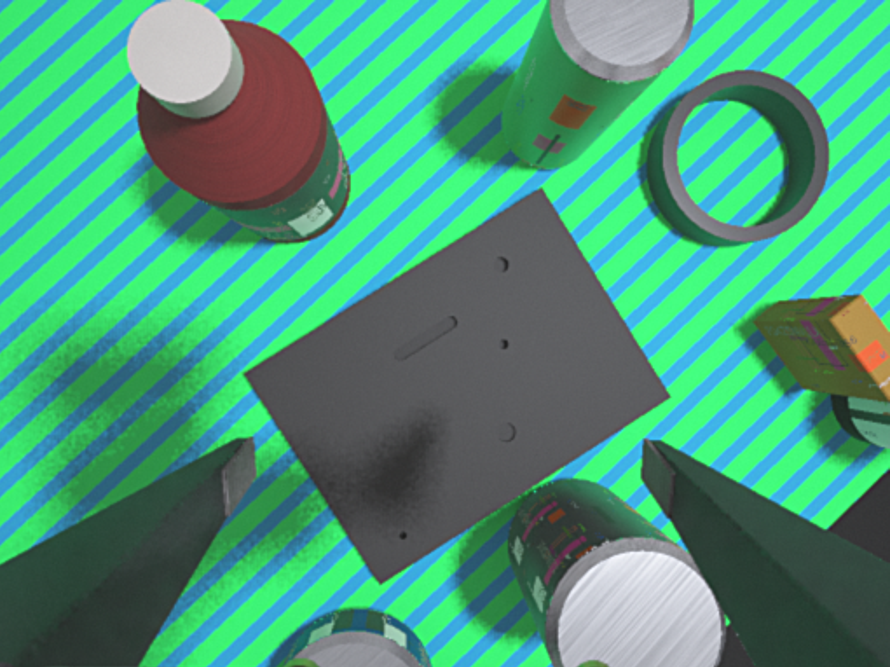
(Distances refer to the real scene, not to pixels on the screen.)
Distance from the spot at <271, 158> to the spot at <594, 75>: 120 millimeters
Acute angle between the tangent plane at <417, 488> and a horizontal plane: 0 deg
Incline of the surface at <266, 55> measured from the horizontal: 58 deg
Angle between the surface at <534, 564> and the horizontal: 90 deg
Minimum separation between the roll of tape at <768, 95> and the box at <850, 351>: 37 millimeters
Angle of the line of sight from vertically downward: 3 deg
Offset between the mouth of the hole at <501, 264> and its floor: 6 millimeters
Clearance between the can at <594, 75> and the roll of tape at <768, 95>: 33 millimeters
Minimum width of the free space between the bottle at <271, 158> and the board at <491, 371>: 43 millimeters
